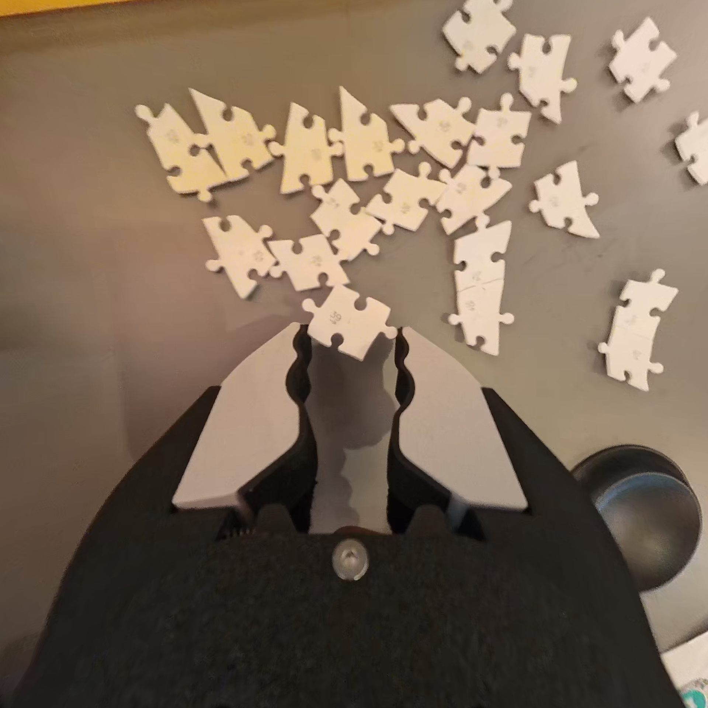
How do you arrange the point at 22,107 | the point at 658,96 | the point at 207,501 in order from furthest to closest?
the point at 658,96 > the point at 22,107 > the point at 207,501

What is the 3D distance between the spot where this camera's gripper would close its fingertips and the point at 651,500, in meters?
0.189

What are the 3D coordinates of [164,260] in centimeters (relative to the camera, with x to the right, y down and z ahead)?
(-9.2, -4.5, 14.4)

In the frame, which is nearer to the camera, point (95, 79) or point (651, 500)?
point (95, 79)

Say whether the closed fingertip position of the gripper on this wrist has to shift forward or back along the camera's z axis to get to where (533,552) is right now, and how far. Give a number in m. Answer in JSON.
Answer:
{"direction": "back", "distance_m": 0.089}

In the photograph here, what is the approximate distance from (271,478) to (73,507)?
15.9cm

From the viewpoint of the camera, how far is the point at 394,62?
14.4 centimetres

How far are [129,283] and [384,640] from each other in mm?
169

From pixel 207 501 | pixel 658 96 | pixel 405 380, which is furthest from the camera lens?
pixel 658 96

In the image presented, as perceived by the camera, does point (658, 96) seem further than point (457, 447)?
Yes

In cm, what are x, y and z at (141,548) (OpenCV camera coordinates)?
(-3.8, 3.5, 5.4)

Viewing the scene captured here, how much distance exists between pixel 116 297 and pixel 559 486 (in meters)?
0.187

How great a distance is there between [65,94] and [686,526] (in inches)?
15.08

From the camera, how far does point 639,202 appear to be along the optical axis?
0.527 ft

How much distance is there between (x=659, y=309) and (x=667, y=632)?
20.4 centimetres

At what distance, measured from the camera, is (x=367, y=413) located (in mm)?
160

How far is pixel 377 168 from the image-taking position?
0.478 ft

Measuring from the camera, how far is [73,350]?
144 mm

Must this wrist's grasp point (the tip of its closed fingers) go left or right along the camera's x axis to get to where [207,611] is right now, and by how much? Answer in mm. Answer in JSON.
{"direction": "left", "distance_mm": 21}

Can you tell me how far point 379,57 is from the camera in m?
0.144

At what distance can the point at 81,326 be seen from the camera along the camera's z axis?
0.143m

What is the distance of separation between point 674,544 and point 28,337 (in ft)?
1.168

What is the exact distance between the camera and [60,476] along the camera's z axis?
14.9cm

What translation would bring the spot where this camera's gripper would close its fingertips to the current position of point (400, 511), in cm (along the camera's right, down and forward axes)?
(2.7, 9.8, 2.3)

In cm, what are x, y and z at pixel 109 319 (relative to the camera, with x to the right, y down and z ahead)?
(-11.9, -1.7, 14.4)

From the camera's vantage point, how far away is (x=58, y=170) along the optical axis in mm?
136
